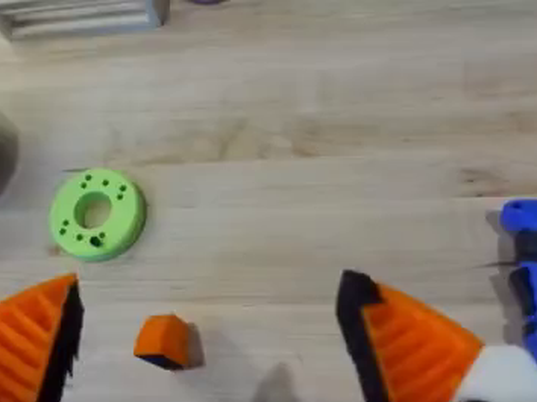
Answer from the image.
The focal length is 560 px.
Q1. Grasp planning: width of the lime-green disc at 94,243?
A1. 9.1 cm

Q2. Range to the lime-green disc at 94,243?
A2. 50.6 cm

